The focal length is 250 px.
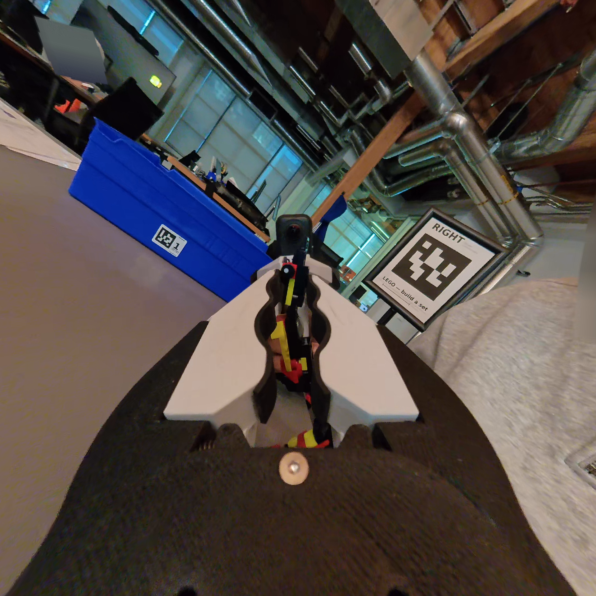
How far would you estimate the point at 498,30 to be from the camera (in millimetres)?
1892

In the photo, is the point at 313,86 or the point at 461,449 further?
the point at 313,86

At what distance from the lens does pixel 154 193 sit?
0.337 m

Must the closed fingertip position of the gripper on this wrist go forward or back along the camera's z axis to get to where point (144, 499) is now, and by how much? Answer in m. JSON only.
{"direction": "back", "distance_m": 0.107}

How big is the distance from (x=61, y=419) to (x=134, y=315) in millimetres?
115

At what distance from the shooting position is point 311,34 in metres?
3.333

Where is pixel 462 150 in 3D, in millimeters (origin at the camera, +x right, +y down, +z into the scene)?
(1486, -1326, 2252)

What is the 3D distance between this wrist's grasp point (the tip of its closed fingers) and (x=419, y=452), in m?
0.111

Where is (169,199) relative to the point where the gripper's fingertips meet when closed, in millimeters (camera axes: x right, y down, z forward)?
(-176, -120, 189)

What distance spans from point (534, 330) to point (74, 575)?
374 millimetres

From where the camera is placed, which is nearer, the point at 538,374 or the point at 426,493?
the point at 426,493

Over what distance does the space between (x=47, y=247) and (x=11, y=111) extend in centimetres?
45.2

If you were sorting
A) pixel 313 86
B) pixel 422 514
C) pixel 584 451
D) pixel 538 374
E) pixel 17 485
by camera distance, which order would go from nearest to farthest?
1. pixel 422 514
2. pixel 17 485
3. pixel 584 451
4. pixel 538 374
5. pixel 313 86

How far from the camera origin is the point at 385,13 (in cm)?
191.8

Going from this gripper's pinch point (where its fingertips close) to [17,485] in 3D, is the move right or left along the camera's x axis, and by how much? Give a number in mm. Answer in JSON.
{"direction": "left", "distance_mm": 108}

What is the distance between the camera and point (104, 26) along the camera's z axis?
13.578 feet

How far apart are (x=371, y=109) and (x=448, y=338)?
3391mm

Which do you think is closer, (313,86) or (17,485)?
(17,485)

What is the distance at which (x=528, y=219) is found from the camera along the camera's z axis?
247.2 centimetres

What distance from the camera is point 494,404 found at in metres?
0.245

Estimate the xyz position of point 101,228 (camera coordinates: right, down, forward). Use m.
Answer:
(-0.248, -0.087, 0.315)

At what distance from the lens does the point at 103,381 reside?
0.154m

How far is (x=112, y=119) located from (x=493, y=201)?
11.457 ft

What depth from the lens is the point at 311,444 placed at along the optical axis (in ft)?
0.700

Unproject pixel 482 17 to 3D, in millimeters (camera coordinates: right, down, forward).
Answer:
(1628, -2479, 2210)

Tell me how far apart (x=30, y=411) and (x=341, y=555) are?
6.10 inches

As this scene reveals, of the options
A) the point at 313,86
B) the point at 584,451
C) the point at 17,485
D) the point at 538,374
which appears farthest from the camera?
the point at 313,86
